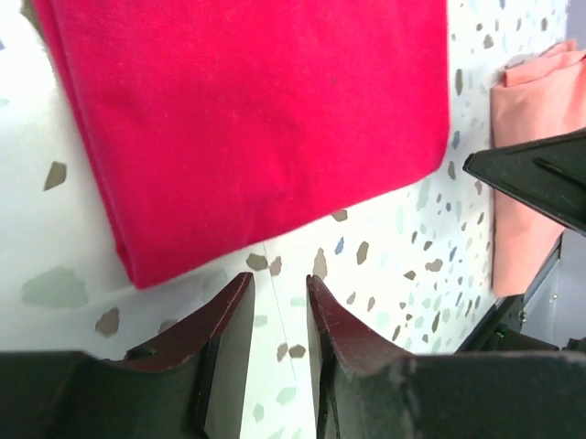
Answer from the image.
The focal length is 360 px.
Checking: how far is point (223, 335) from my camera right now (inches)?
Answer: 3.3 in.
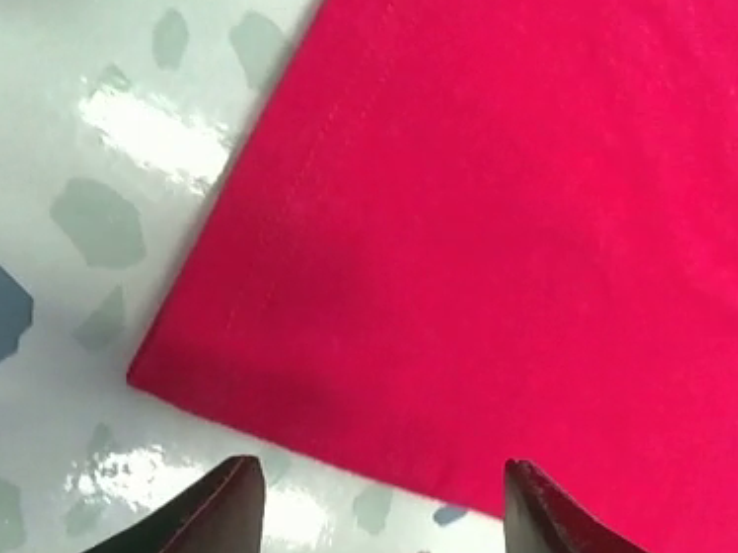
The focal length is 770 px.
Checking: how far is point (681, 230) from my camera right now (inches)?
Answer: 9.3 in.
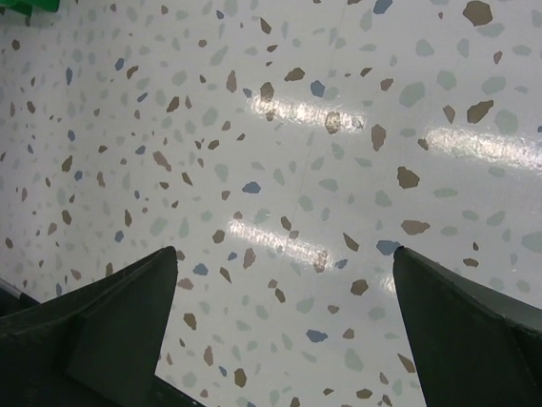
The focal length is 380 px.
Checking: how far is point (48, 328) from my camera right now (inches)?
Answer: 2.8 in.
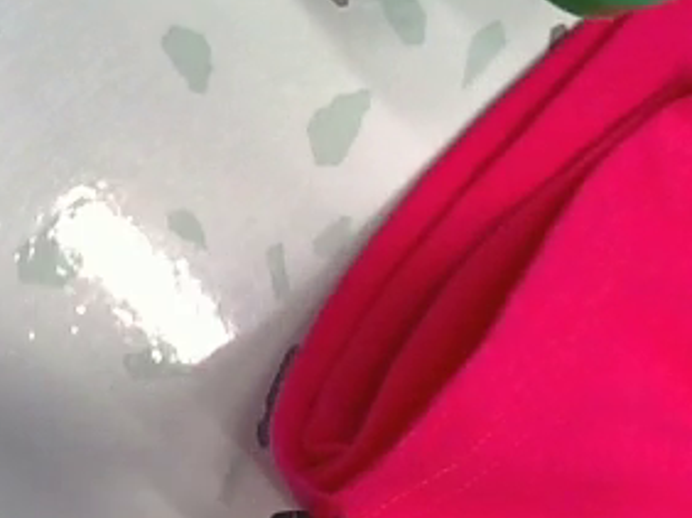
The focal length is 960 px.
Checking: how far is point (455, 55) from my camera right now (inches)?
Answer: 7.8 in.
